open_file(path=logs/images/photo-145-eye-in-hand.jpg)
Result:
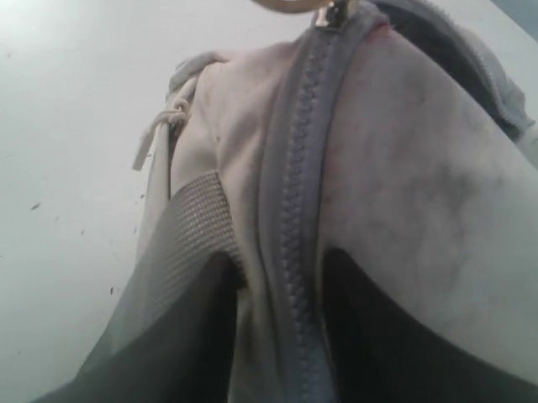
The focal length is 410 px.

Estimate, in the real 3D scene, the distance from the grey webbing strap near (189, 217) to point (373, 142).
5.5 centimeters.
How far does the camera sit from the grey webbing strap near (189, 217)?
11.5 centimeters.
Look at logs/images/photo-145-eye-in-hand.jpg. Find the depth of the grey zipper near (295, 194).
10.1 centimeters.
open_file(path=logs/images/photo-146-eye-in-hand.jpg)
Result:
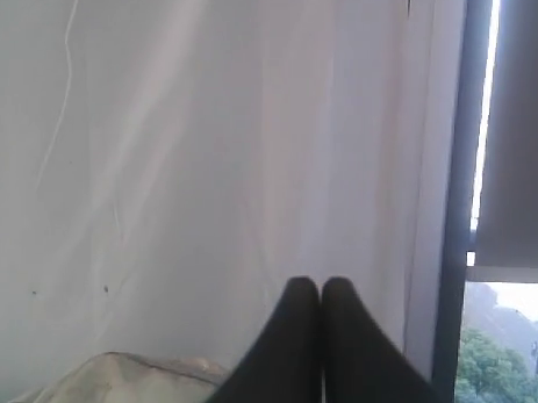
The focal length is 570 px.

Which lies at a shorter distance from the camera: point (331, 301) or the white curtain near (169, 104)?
Point (331, 301).
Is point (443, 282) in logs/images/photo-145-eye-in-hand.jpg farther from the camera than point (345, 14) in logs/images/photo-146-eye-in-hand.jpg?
No.
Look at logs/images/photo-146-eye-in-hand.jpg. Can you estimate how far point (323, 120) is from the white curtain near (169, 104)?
19.4 centimeters.
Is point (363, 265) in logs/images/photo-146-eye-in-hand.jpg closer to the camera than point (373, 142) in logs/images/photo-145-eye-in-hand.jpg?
No.
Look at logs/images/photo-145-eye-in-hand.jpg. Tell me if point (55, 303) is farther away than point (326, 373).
Yes.
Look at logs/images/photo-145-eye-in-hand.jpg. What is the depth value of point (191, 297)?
9.2 centimeters.
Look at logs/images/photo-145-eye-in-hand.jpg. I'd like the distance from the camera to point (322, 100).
10.4 centimeters.
